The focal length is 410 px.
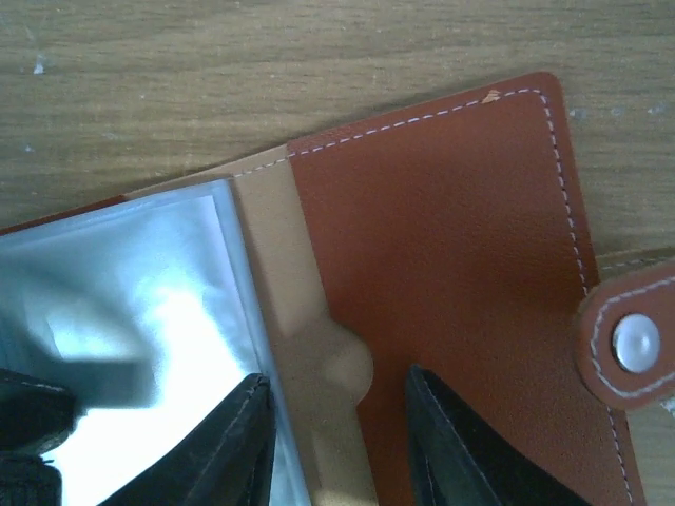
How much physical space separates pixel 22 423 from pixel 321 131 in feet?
0.316

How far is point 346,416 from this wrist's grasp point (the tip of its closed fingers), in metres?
0.007

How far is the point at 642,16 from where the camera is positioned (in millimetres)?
89

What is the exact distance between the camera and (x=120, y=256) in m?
0.100

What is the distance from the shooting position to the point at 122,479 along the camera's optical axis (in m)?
0.106

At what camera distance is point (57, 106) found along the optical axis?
0.355 feet

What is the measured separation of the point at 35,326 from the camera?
10.5cm

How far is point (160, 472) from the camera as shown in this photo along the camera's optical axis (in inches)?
2.17

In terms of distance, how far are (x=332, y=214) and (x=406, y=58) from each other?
40mm

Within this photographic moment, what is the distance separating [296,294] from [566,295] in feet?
0.197

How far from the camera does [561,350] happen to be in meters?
0.090

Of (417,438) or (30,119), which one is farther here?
(30,119)

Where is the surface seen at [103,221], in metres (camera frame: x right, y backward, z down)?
(-0.057, -0.100, -0.008)

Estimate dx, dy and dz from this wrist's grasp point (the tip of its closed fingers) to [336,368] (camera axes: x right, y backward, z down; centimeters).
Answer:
(-0.1, -0.3, -0.6)

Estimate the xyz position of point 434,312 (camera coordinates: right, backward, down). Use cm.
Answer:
(2.1, -9.3, 1.3)

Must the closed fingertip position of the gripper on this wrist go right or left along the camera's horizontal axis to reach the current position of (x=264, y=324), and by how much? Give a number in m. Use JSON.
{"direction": "left", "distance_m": 0.019}

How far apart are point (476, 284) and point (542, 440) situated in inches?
1.53

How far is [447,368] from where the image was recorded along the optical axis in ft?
0.307

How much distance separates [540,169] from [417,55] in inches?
1.51

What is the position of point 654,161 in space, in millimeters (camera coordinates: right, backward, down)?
(69, -89, -20)

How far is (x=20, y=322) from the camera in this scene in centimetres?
10.5

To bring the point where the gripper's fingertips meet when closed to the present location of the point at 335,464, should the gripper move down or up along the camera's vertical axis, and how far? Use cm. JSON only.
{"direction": "down", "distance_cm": 1.9}

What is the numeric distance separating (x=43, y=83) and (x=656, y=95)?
0.490ft
